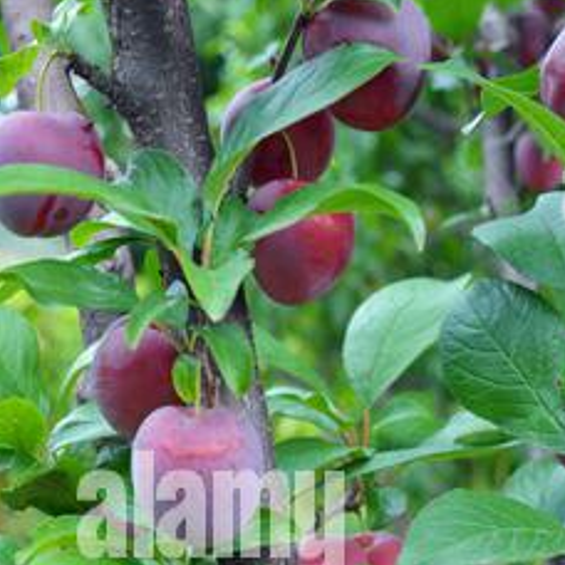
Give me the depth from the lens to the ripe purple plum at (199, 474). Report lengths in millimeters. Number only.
735
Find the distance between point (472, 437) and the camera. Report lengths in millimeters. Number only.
891
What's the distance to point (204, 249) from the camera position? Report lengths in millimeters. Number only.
744
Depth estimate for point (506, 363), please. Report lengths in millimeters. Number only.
814
